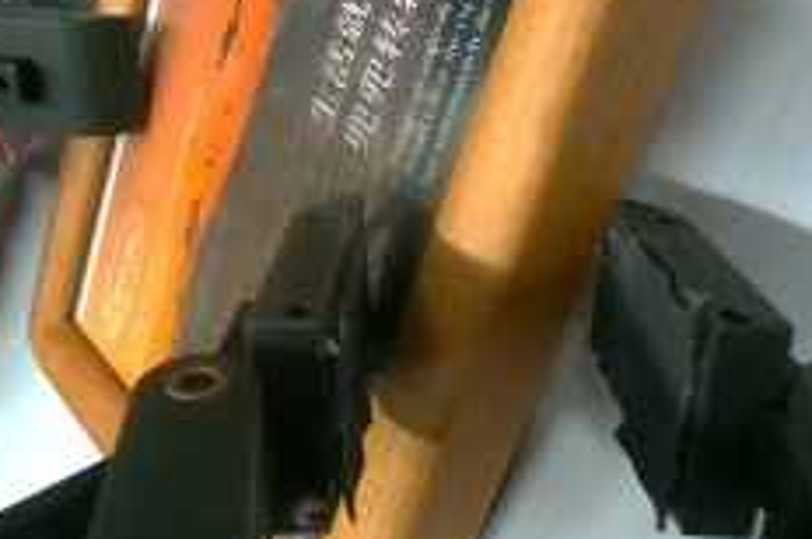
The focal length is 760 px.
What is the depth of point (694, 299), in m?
0.073
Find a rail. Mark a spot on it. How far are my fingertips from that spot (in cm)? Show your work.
Where the fingertips would meet: pixel (467, 285), depth ≈ 11.2 cm
Rail: pixel (544, 208), depth ≈ 9.4 cm
Forward = object depth - fingertip depth = 9.4 - 11.2 = -1.8 cm
Right of the fingertips ≈ 0.8 cm
Down from the fingertips ≈ -1.1 cm
Total distance = √(forward² + right² + down²) = √((-1.8)² + 0.8² + (-1.1)²) = 2.3 cm
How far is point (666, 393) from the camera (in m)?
0.076
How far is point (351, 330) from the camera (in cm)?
8.4
